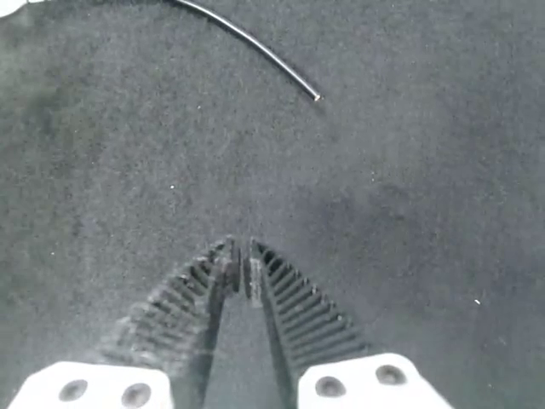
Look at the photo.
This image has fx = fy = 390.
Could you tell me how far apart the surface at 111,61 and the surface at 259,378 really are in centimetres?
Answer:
15.7
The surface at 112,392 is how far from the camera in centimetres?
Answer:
7.1
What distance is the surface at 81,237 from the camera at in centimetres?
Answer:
17.1
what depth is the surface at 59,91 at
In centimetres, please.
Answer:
17.2
